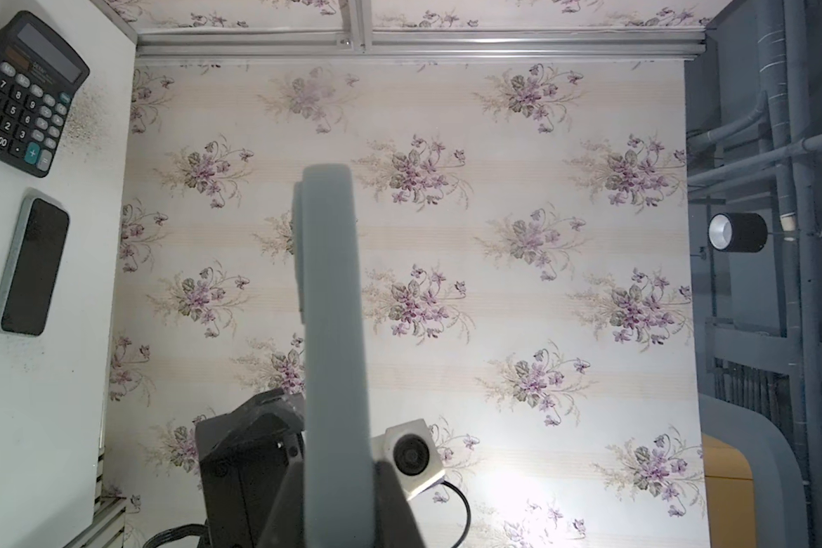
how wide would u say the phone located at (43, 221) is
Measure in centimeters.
6.1 cm
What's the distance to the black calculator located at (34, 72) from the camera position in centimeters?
53.4 cm
